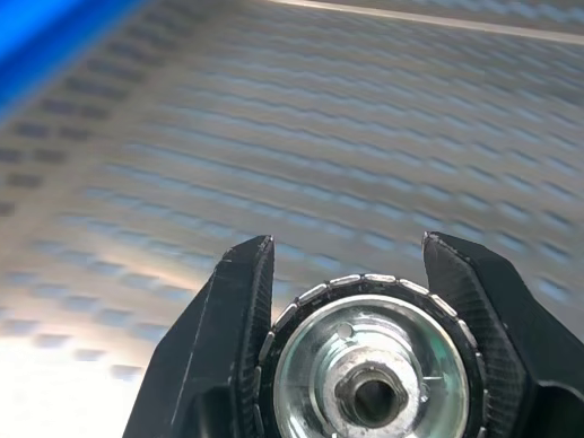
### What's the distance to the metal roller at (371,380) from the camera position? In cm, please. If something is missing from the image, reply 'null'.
7

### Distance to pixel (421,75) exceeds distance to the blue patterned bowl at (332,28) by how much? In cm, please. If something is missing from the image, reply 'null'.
null

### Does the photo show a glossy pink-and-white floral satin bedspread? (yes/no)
no

